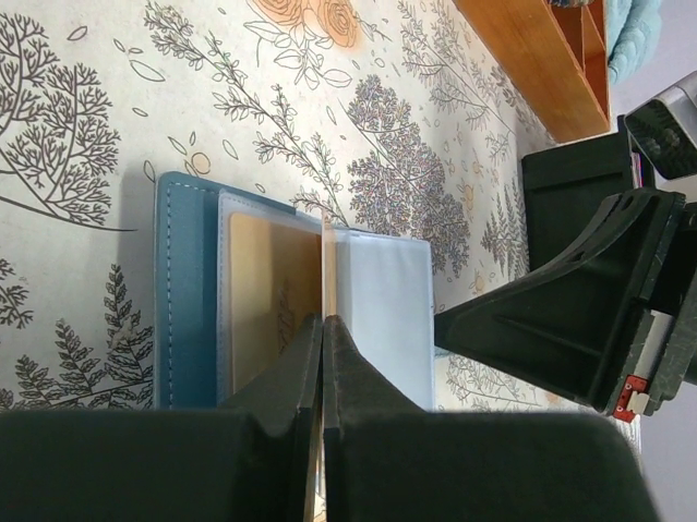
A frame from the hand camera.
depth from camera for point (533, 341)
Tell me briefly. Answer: Looks like 217 mm.
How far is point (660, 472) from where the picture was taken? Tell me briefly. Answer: That's 666 mm.
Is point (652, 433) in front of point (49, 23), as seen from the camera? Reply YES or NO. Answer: NO
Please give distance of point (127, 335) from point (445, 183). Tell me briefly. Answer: It's about 210 mm.
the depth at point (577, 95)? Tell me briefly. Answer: The camera is 407 mm from point (577, 95).
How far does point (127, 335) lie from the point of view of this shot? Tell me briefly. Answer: Somewhere near 132 mm.
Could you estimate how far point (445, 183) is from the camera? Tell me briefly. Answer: Somewhere near 288 mm.
